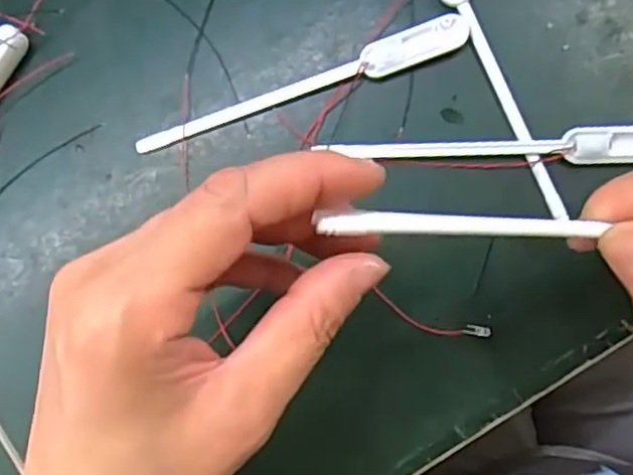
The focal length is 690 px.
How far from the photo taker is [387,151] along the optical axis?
0.957 ft

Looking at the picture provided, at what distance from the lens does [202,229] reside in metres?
0.17

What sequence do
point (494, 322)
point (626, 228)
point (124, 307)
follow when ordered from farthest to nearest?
1. point (494, 322)
2. point (626, 228)
3. point (124, 307)

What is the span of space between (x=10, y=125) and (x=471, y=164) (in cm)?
20.1

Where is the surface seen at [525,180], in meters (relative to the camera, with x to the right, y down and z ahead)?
(0.086, -0.023, 0.289)

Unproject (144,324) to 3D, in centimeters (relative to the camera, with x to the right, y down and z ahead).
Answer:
(-4.1, 2.1, 16.3)

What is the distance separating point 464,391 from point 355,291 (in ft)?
0.37

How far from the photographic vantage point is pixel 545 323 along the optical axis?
0.940 ft

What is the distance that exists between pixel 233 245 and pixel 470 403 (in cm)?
15.8

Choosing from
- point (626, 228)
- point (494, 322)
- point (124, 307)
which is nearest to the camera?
point (124, 307)

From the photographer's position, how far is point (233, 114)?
29.4cm

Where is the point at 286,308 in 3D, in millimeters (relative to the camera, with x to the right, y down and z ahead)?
(-8, 20, 192)

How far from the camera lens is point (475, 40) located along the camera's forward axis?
11.38 inches

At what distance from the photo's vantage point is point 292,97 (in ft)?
0.96

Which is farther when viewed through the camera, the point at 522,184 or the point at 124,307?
the point at 522,184

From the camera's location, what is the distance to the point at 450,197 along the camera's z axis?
0.29 meters

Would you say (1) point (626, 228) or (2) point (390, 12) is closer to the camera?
(1) point (626, 228)

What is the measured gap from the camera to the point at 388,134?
0.29m

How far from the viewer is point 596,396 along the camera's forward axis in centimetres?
43.3

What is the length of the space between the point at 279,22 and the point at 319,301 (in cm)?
15.4

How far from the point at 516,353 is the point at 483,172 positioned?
76 millimetres

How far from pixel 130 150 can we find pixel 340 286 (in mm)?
144

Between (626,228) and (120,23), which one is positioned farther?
(120,23)
